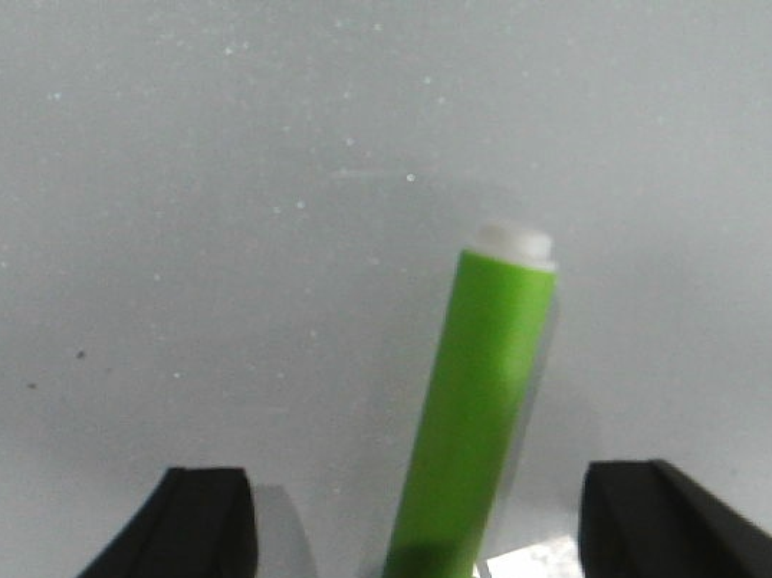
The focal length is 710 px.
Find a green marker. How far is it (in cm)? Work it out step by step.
Location: (508, 272)
Edge pixels: (413, 452), (498, 473)
Span in pixels = √((498 - 413)² + (473 - 452)²) = 88 px
Real span ≈ 1.3 cm
Distance from the camera = focal length · real span / span in pixels = 710 · 1.3 / 88 = 10.5 cm
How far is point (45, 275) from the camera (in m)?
0.121
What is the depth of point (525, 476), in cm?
12.3
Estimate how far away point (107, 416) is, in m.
0.124
